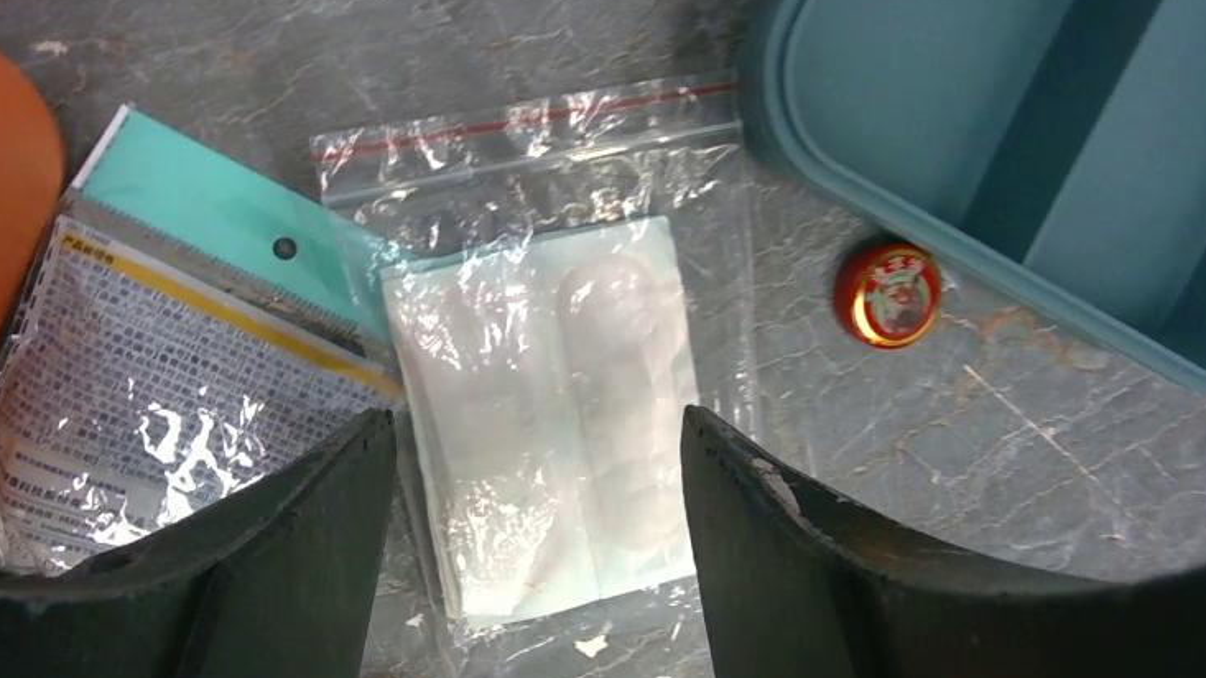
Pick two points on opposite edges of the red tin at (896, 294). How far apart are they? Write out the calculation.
Actual span ≈ 2.6 cm
Opposite edges: (833, 294), (940, 294)
Span in the image = 940 − 833 = 107 px
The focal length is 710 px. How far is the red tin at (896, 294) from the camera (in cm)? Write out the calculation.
Depth = focal length × actual span / span in the image = 710 × 2.6 / 107 = 17.3 cm
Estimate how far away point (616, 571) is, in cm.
17.5
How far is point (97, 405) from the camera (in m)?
0.145
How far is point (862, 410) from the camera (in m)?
0.184
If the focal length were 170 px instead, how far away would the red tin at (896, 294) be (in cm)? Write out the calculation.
Depth = focal length × actual span / span in the image = 170 × 2.6 / 107 = 4.1 cm
